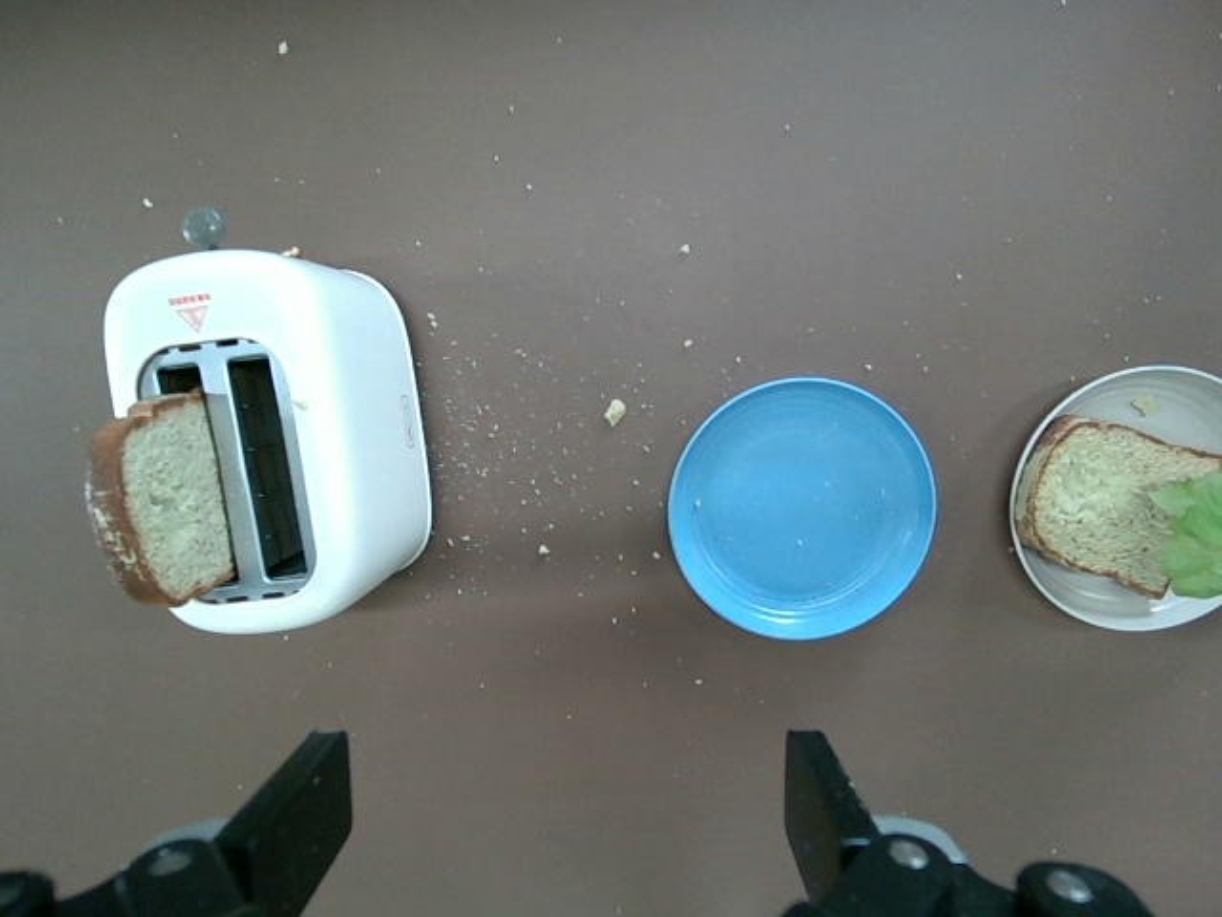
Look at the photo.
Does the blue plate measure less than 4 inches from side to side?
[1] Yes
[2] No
[2]

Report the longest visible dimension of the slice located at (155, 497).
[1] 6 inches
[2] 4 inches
[2]

